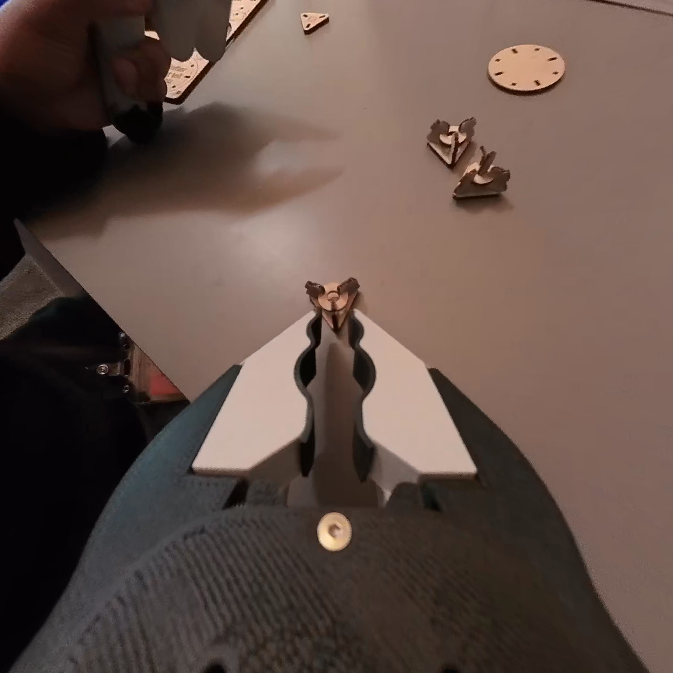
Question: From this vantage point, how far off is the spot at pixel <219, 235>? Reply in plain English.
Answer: Along the camera's viewing axis, the spot at pixel <219, 235> is 201 millimeters out.

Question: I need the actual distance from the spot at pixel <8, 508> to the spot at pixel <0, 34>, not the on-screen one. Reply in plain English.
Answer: The actual distance between the spot at pixel <8, 508> and the spot at pixel <0, 34> is close to 267 millimeters.

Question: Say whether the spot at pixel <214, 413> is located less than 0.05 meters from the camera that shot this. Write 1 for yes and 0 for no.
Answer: 0

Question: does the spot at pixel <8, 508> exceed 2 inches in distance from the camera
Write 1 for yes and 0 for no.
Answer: 1

